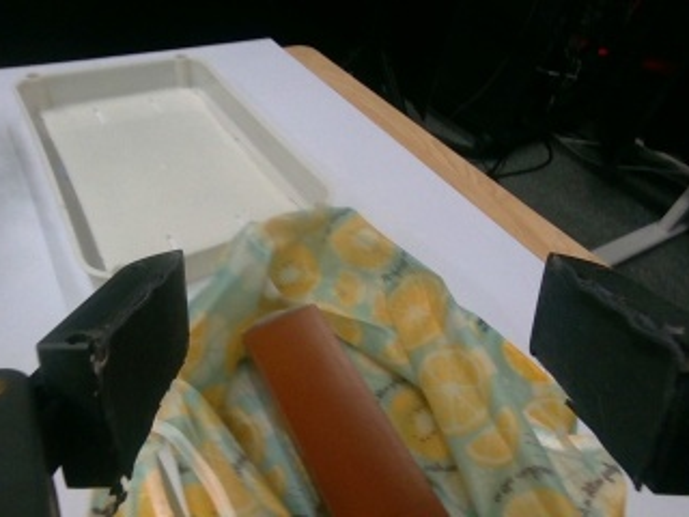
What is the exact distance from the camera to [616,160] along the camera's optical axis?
6.197 feet

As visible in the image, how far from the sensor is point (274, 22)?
1.039 metres

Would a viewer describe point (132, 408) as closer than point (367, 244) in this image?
Yes

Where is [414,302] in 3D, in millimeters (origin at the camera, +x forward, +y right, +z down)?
(304, 44, 28)

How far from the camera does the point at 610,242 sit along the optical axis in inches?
61.40

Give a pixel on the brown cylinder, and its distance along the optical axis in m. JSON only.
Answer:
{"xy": [339, 421], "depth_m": 0.238}

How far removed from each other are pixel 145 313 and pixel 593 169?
6.928 feet

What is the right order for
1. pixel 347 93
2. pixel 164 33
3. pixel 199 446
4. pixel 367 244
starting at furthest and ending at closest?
pixel 164 33 > pixel 347 93 > pixel 367 244 > pixel 199 446

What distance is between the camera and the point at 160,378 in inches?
3.13

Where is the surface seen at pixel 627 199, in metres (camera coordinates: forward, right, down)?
(1.784, 1.037, -0.218)

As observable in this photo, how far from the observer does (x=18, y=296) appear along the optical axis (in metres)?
0.324

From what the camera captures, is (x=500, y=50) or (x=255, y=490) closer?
(x=255, y=490)

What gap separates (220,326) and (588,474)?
23.7 centimetres

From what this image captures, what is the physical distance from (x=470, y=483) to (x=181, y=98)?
1.666 ft

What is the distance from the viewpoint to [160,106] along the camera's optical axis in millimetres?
530

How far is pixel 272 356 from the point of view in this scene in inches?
10.20

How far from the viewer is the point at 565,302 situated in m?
0.087

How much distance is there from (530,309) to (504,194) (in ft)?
0.619
